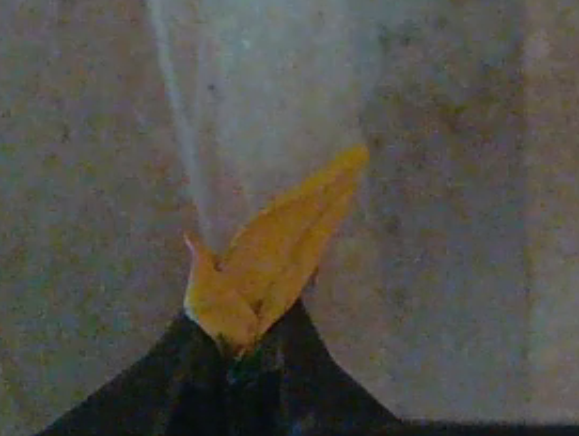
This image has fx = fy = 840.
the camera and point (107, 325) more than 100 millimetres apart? yep
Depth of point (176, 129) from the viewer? around 167 millimetres
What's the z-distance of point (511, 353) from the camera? around 178 millimetres
